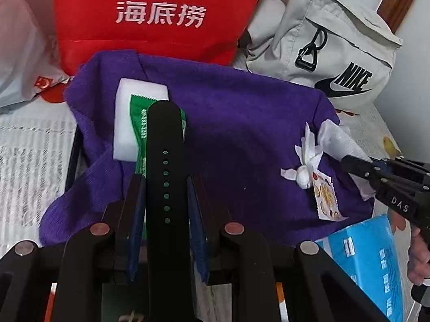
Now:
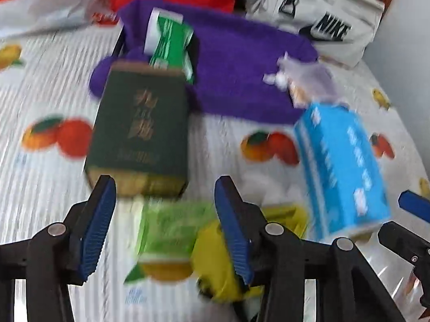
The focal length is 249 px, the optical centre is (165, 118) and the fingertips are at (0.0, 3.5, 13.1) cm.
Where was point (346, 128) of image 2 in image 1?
[378, 249]
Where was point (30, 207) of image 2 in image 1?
out of view
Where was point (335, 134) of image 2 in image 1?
[368, 263]
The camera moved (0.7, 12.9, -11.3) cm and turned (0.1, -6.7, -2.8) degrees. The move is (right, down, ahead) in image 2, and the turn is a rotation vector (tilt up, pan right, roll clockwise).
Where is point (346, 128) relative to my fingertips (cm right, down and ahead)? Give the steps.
In image 1: (378, 249)
Lens distortion: too large to triangulate
Depth ≈ 23.5 cm
Right of the camera ≈ 21.2 cm
Down from the camera ≈ 1.2 cm
From the fingertips = (right, down, depth) - fingertips = (21.2, 1.2, 23.5) - (0.0, 3.5, 13.1) = (21.2, -2.3, 10.4) cm
Would closing now pinch that exact spot? no
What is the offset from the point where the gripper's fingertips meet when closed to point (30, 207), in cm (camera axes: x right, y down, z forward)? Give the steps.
In image 1: out of view, so can't triangulate
Depth ≈ 19.8 cm
Right of the camera ≈ -12.7 cm
Down from the camera ≈ 8.4 cm
From the fingertips = (right, down, depth) - fingertips = (-12.7, 8.4, 19.8) - (0.0, 3.5, 13.1) = (-12.7, 4.9, 6.7) cm
Would closing now pinch that exact spot? no
